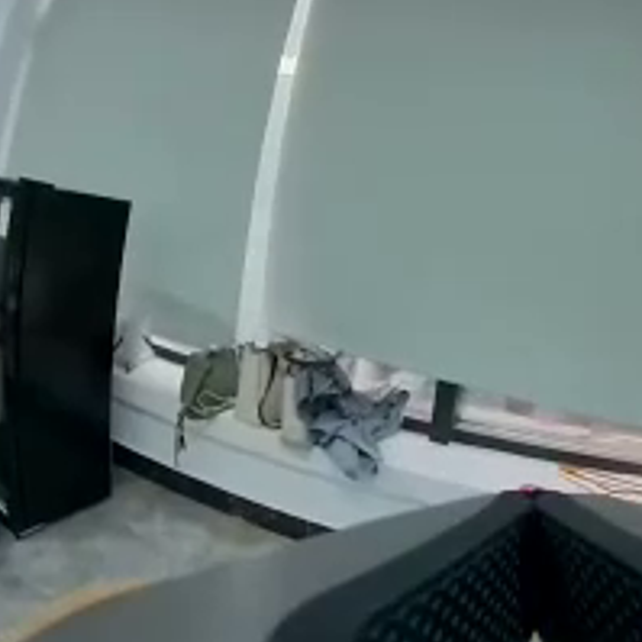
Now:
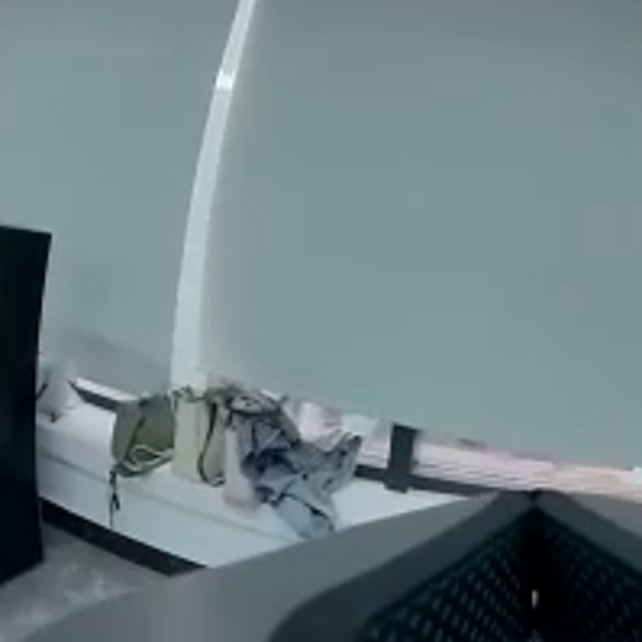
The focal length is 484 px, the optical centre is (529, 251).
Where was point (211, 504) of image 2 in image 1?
[268, 446]
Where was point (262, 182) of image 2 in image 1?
[323, 156]
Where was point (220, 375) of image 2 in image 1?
[282, 332]
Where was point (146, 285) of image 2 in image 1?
[216, 250]
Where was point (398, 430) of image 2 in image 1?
[442, 387]
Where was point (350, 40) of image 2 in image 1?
[402, 25]
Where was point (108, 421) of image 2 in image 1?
[177, 371]
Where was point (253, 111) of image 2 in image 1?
[313, 92]
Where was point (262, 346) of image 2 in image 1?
[323, 305]
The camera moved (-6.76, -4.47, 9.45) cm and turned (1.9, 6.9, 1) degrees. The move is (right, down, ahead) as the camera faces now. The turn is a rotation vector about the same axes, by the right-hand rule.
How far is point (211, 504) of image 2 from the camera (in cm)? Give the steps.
Same point in image 1: (268, 446)
Lens distortion: too large to triangulate
Depth ~ 121.4 cm
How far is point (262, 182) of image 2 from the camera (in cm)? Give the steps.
Same point in image 1: (323, 156)
Lens distortion: too large to triangulate
Depth ~ 150.4 cm
